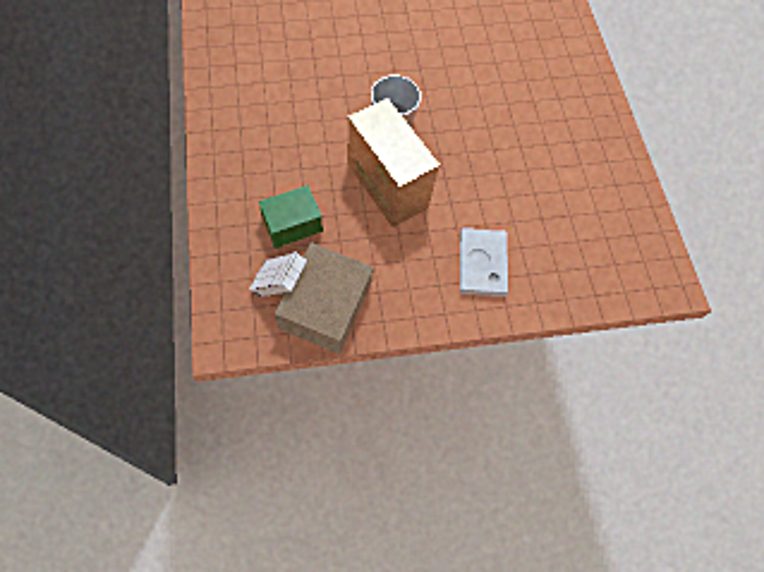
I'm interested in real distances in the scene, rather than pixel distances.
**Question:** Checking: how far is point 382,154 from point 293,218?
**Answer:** About 15.8 centimetres.

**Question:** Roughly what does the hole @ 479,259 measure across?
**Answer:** About 3.4 centimetres.

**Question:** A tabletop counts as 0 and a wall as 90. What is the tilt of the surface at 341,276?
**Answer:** About 0°.

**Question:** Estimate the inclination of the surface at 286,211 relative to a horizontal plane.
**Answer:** About 1°.

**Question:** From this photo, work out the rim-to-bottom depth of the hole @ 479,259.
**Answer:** About 0.5 centimetres.

